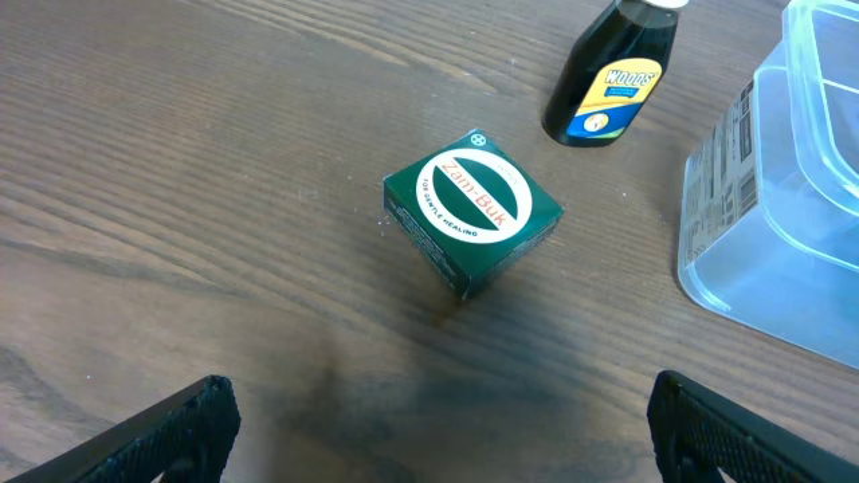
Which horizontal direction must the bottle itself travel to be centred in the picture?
Left.

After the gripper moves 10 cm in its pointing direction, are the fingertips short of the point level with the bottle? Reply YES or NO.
YES.

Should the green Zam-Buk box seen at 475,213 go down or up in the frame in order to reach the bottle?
Up.

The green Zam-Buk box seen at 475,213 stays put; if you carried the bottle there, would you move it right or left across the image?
Left.

